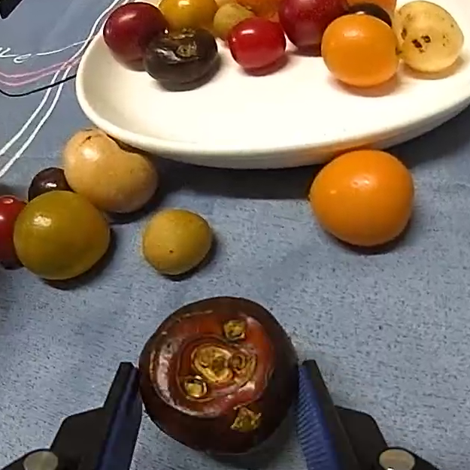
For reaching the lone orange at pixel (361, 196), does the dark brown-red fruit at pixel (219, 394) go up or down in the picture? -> Up
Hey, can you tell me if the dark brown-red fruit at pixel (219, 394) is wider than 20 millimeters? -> Yes
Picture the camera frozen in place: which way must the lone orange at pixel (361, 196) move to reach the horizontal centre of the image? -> Left
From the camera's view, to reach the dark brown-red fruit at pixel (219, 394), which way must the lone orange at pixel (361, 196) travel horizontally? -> Left
